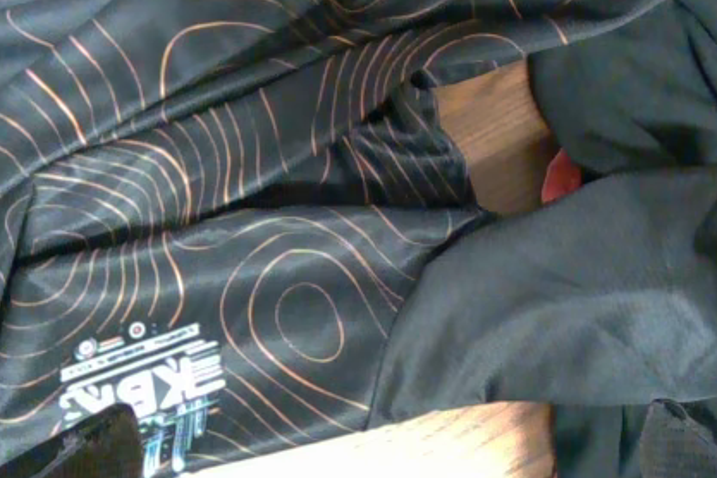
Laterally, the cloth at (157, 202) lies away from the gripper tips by 10.9cm left.
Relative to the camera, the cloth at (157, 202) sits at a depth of 26.1cm.
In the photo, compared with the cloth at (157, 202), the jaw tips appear lower.
